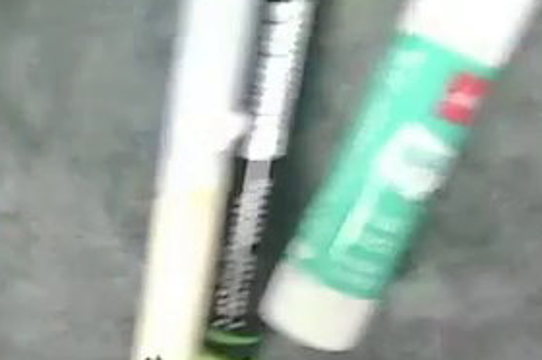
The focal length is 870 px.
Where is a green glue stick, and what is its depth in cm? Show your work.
Position in the image: (473, 2)
Edge pixels: (363, 108), (456, 156)
Size in the image = sqrt((456 - 363)**2 + (156 - 108)**2) = 105 px
Physical size ~ 2.0 cm
Depth = focal length * physical size / size in the image = 870 * 2.0 / 105 = 16.6 cm
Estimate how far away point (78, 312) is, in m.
0.180
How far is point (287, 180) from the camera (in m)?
0.176
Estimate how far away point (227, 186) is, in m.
0.169
